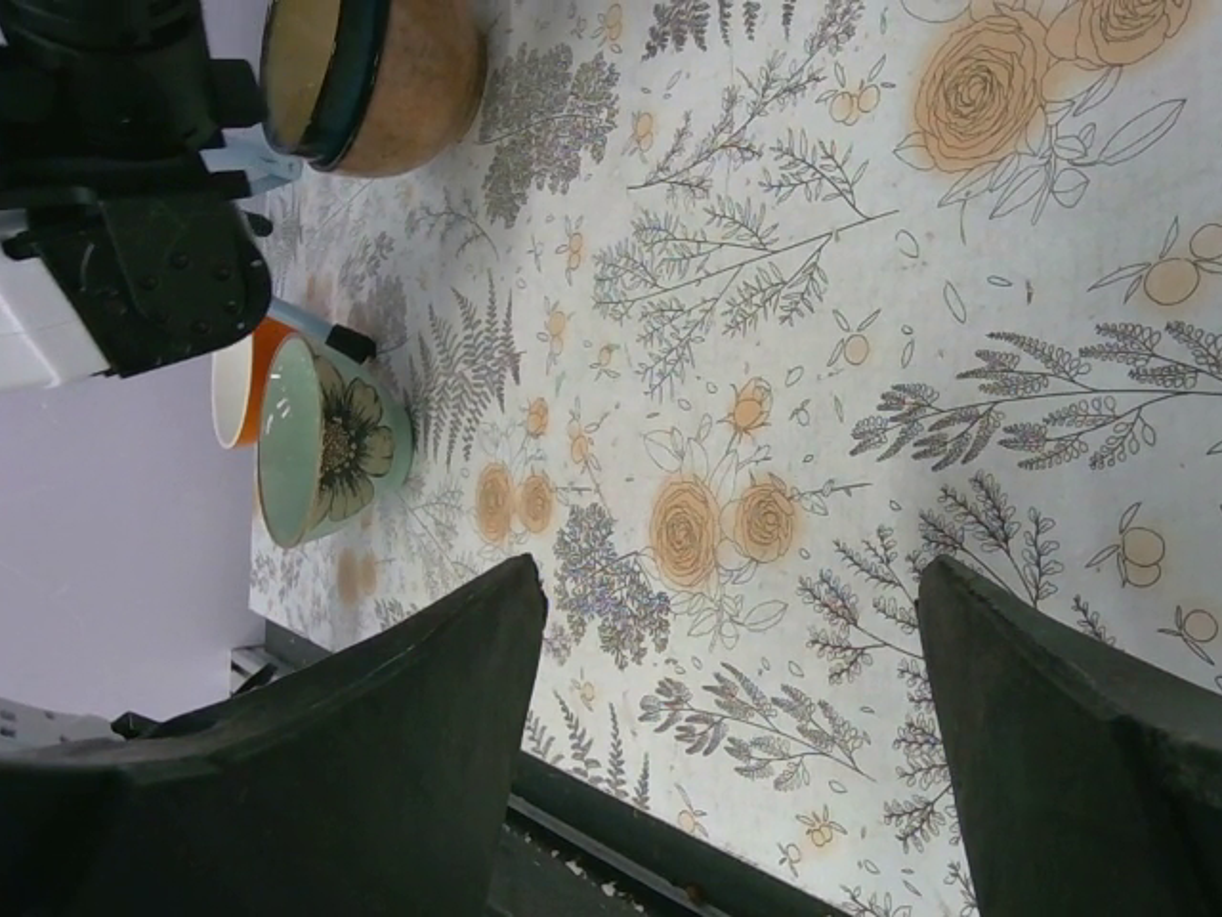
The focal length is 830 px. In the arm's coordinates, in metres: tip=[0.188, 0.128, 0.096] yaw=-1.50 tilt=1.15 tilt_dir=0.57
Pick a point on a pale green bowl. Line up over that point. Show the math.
Pale green bowl: pixel (335, 425)
Where the gripper would land: (1000, 550)
Offset right in the image: about -0.338 m
Offset up in the image: about 0.056 m
Image right, in the arm's axes = (cos(yaw), sin(yaw)) = (cos(-1.50), sin(-1.50)) = (0.071, -0.997)
Image up, in the arm's axes = (-sin(yaw), cos(yaw)) = (0.997, 0.071)
Move = offset right * image right + offset up * image up = -0.338 * (0.071, -0.997) + 0.056 * (0.997, 0.071) = (0.032, 0.341) m
New position = tip + move = (0.188, 0.128) + (0.032, 0.341) = (0.220, 0.469) m
Length of the move = sqrt(0.032^2 + 0.341^2) = 0.342 m
Already lined up (within 0.02 m)? 0.342 >= 0.02, so no
